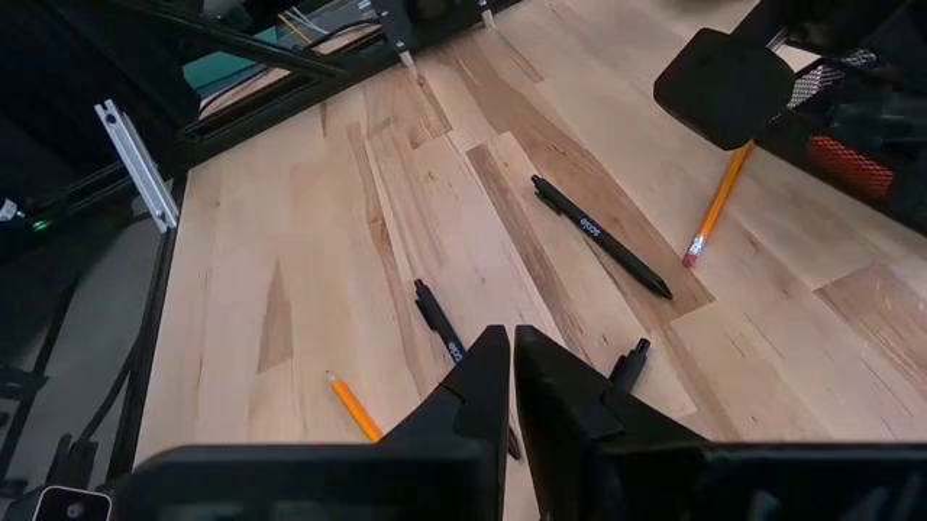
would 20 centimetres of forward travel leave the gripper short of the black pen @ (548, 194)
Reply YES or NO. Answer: YES
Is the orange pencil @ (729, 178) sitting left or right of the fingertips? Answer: Right
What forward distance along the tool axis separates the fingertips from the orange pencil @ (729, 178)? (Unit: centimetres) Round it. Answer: 21 centimetres
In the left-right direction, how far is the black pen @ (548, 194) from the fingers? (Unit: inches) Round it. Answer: Right 2 inches
